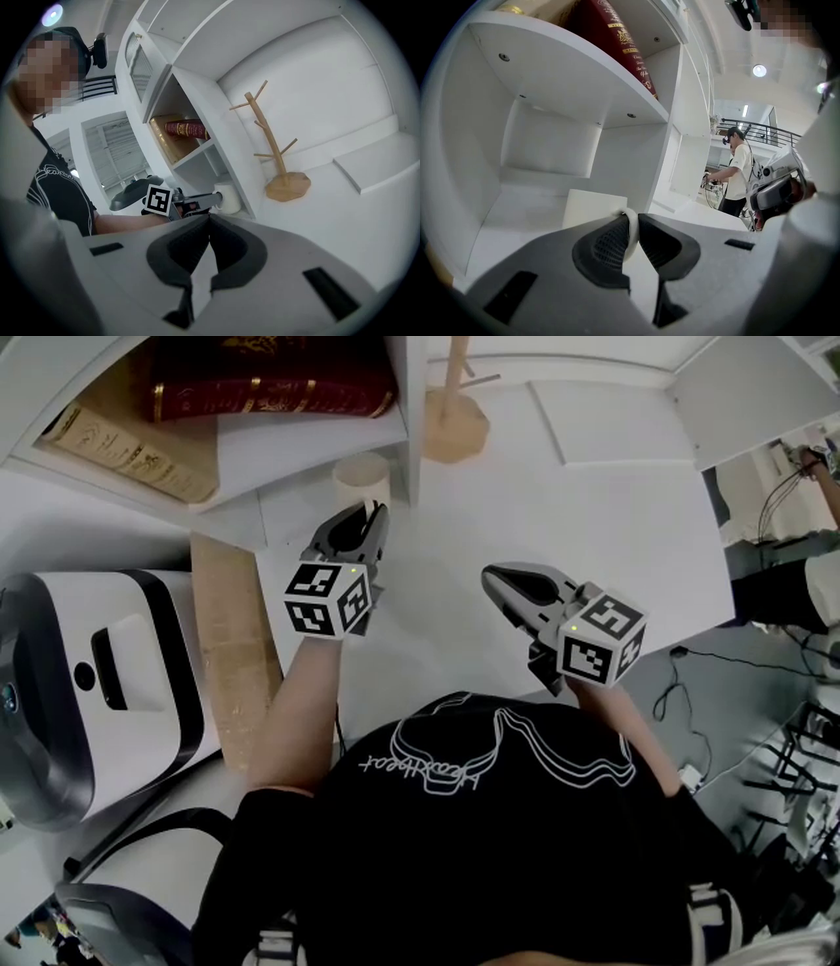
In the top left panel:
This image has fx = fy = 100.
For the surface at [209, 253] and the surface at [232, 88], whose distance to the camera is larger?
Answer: The surface at [232, 88].
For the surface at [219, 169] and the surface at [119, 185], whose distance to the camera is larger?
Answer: The surface at [119, 185].
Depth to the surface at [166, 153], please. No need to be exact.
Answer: 399 millimetres.
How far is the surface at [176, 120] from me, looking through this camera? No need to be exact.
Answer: 372 millimetres.
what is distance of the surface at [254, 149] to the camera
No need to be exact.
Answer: 379 millimetres.
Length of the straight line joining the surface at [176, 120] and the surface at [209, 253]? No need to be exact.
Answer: 467 millimetres.
